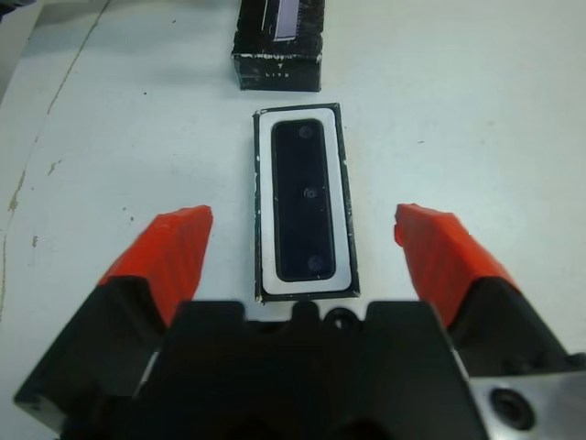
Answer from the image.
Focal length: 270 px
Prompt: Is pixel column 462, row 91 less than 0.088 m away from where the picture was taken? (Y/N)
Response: N.

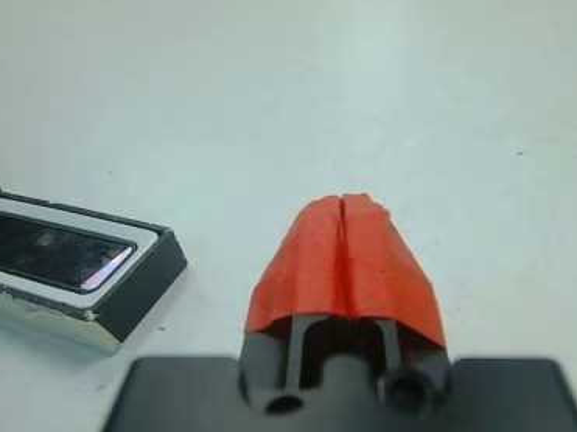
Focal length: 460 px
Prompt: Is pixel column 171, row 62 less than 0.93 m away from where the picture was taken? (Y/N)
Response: Y.

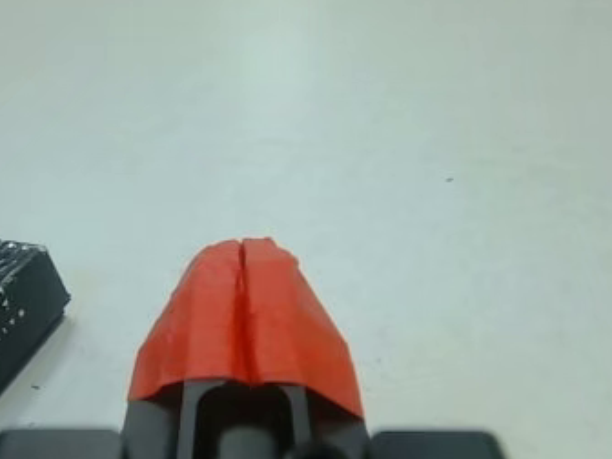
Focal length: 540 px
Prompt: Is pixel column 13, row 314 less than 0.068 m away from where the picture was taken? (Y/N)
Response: N.

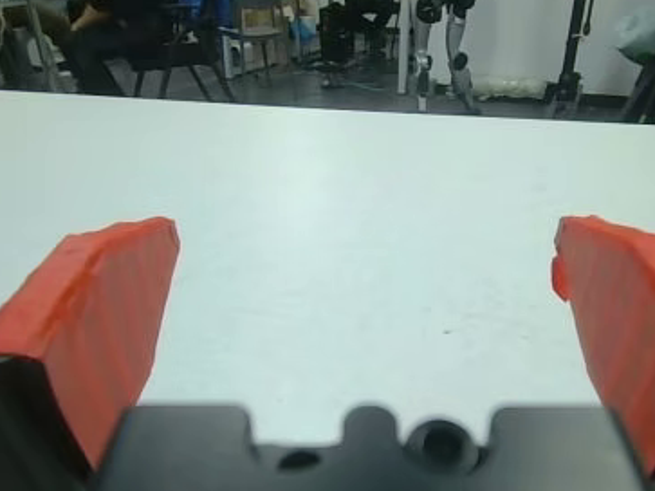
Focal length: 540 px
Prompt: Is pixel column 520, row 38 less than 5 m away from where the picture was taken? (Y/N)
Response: Y.

